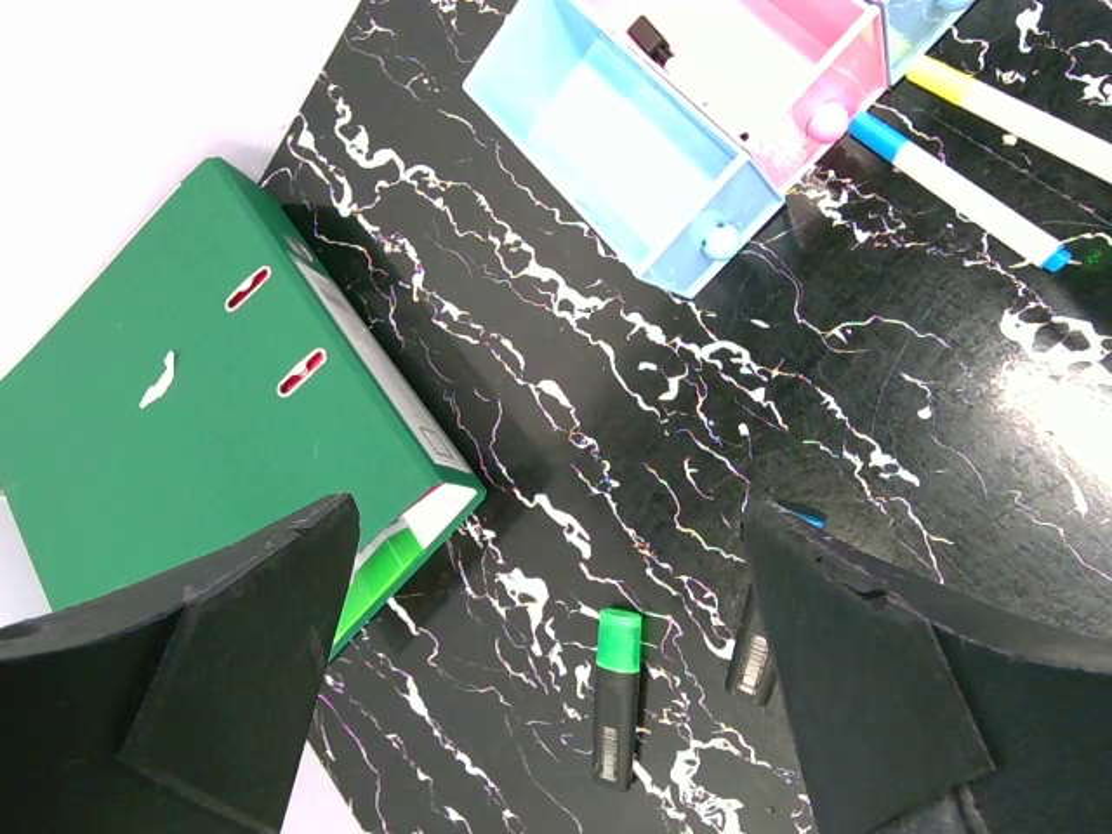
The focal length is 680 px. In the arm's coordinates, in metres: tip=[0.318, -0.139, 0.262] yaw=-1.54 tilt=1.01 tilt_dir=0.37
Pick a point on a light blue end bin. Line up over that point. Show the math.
Light blue end bin: pixel (662, 183)
Spot straight below the gripper: (768, 482)
Gap right in the image ~ -0.058 m
Gap up in the image ~ 0.175 m
Image right, in the arm's axes = (cos(yaw), sin(yaw)) = (cos(-1.54), sin(-1.54)) = (0.031, -1.000)
Image up, in the arm's axes = (-sin(yaw), cos(yaw)) = (1.000, 0.031)
Move = gap right * image right + gap up * image up = -0.058 * (0.031, -1.000) + 0.175 * (1.000, 0.031) = (0.173, 0.063) m
Goal = tip + move = (0.318, -0.139) + (0.173, 0.063) = (0.491, -0.076) m
Length of the move = sqrt(0.173**2 + 0.063**2) = 0.184 m
Lined up before moving (within 0.02 m)? 0.184 >= 0.02, so no
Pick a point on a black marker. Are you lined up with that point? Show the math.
Black marker: pixel (619, 626)
Spot straight below the gripper: (768, 482)
Gap right in the image ~ -0.083 m
Gap up in the image ~ -0.085 m
Image right, in the arm's axes = (cos(yaw), sin(yaw)) = (cos(-1.54), sin(-1.54)) = (0.031, -1.000)
Image up, in the arm's axes = (-sin(yaw), cos(yaw)) = (1.000, 0.031)
Move = gap right * image right + gap up * image up = -0.083 * (0.031, -1.000) + (-0.085) * (1.000, 0.031) = (-0.088, 0.080) m
Goal = tip + move = (0.318, -0.139) + (-0.088, 0.080) = (0.230, -0.059) m
Length of the move = sqrt((-0.088)**2 + 0.080**2) = 0.119 m
Lined up (within 0.02 m)? 0.119 >= 0.02, so no
